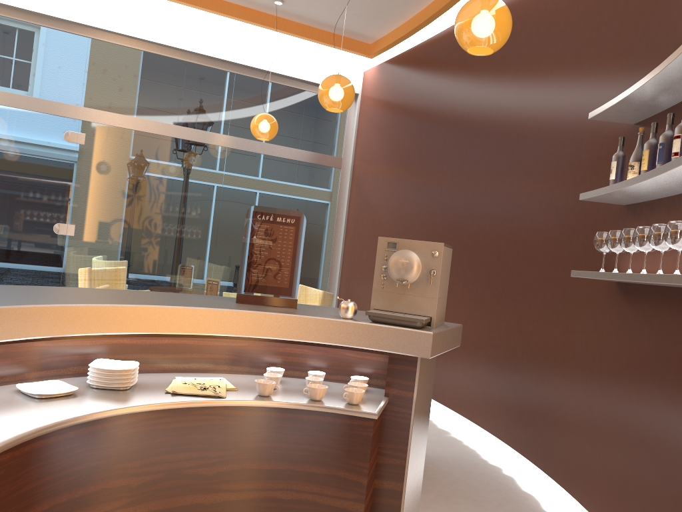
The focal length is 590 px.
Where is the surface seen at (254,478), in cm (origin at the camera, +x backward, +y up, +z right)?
(-204, -77, -30)

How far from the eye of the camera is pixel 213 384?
2126mm

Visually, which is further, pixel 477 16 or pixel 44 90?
pixel 44 90

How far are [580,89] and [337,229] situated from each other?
4.29 m

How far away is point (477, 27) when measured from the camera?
299 centimetres

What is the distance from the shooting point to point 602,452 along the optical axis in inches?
125

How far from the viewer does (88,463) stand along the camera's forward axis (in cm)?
169

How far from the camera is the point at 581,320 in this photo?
358 centimetres

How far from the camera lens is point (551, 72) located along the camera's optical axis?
434 cm

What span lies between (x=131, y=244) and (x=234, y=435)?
17.0 feet

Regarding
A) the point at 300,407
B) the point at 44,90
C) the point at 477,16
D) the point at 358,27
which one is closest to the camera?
the point at 300,407

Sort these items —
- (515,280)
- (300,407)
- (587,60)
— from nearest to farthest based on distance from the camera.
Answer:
(300,407) < (587,60) < (515,280)

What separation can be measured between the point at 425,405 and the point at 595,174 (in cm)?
200

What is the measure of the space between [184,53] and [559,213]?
15.8 ft

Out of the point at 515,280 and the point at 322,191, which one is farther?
the point at 322,191

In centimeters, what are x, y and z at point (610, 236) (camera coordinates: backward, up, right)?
(-297, 10, 136)

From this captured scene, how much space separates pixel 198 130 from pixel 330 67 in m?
1.90

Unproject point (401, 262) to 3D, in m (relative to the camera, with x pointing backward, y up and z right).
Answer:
(-2.31, -0.02, 0.24)

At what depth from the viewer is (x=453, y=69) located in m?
5.87

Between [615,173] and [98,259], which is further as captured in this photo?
[98,259]

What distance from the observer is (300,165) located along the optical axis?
7.55 meters

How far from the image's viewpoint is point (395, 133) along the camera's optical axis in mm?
6857

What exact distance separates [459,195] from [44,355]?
423cm
